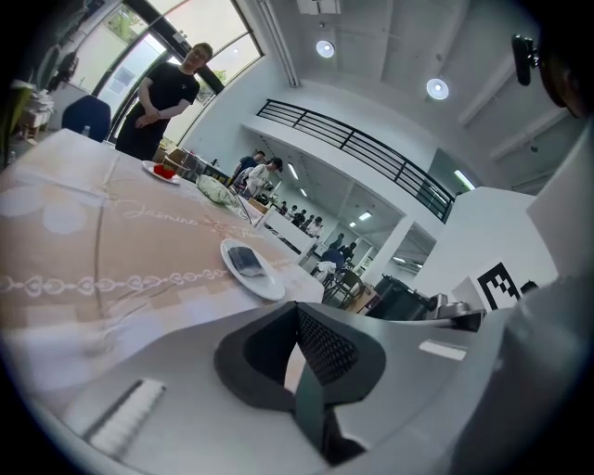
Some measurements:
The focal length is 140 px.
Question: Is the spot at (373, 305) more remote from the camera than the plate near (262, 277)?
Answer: Yes

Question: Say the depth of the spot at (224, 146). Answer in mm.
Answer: 3413 millimeters

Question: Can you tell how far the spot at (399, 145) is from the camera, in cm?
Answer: 262.8 centimeters

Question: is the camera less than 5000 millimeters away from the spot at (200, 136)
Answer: Yes

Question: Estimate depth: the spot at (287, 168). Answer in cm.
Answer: 469.6 centimeters

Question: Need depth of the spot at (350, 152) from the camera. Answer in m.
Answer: 2.959 meters

